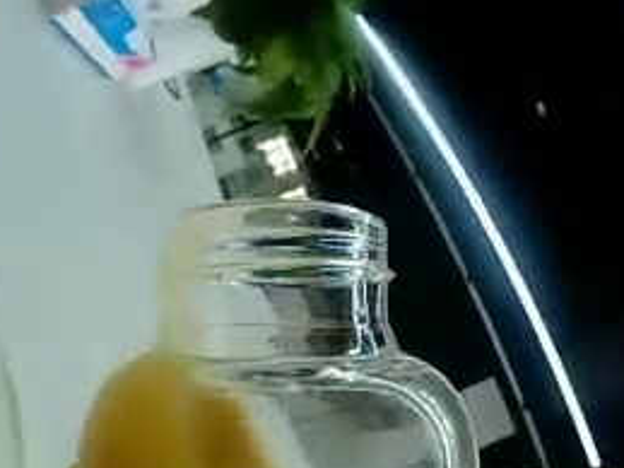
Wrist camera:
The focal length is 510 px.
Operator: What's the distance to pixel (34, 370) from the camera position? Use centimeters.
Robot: 16.2 cm
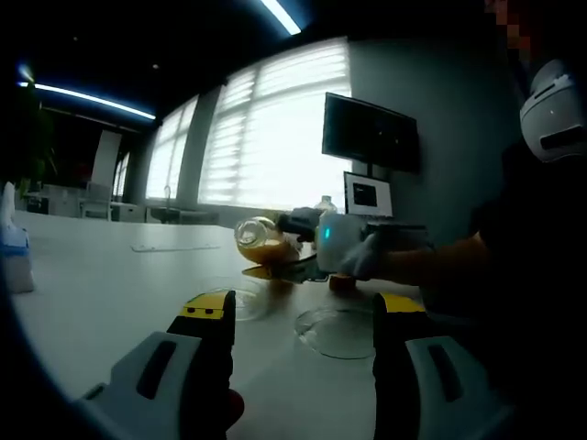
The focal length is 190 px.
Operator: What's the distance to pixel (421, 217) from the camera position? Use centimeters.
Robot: 105.5 cm
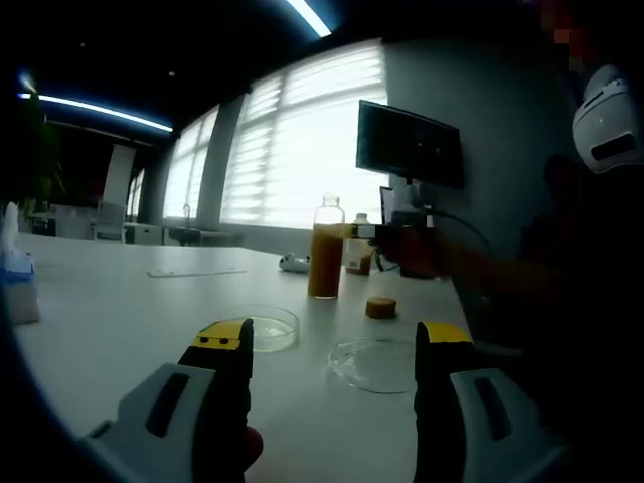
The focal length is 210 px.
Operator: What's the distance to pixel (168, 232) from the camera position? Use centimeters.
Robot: 206.6 cm
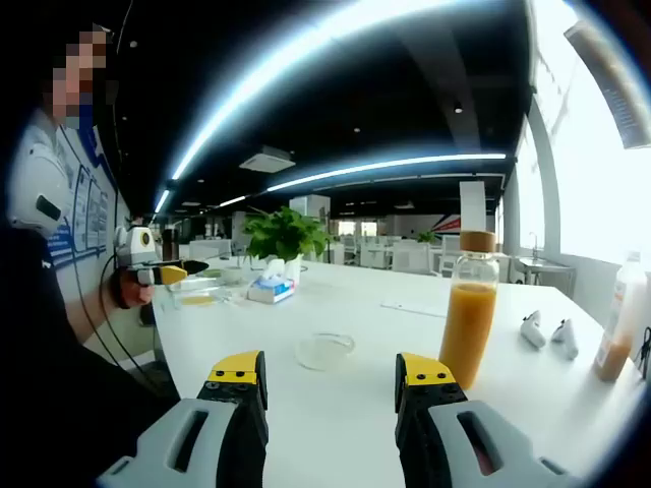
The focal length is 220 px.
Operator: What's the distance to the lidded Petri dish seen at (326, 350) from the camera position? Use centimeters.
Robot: 36.5 cm
